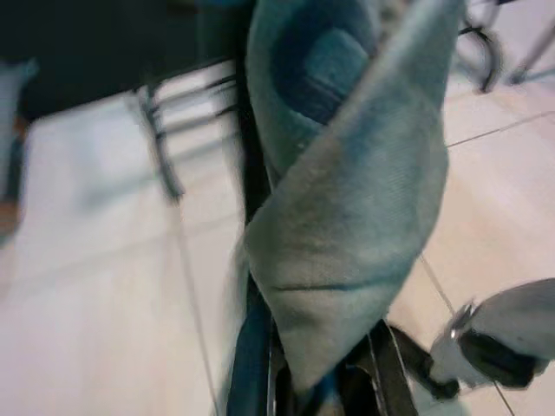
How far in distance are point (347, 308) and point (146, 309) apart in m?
0.885

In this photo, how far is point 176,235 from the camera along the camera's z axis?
3.120 ft

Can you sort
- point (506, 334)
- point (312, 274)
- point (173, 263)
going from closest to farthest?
1. point (312, 274)
2. point (506, 334)
3. point (173, 263)

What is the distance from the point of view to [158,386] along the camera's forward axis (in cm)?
77.3

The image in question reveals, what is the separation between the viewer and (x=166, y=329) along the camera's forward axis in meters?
0.822

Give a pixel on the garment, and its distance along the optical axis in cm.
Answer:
(347, 199), 6.0 cm

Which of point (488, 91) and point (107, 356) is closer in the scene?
point (107, 356)

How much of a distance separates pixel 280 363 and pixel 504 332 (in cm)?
45.6

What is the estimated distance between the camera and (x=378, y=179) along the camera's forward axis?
0.197 feet

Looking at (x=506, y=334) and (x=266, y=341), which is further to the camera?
(x=506, y=334)

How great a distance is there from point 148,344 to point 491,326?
69.7 cm

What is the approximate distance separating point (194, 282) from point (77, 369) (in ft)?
1.040

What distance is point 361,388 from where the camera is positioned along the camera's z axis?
0.213 feet

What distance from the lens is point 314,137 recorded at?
0.062 m

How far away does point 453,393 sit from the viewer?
2.022 feet

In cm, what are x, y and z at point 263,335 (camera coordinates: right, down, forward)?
(-0.3, 2.6, 7.2)

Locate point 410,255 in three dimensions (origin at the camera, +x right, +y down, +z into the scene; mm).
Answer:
(24, 9, 65)

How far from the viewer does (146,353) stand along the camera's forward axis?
0.804 meters
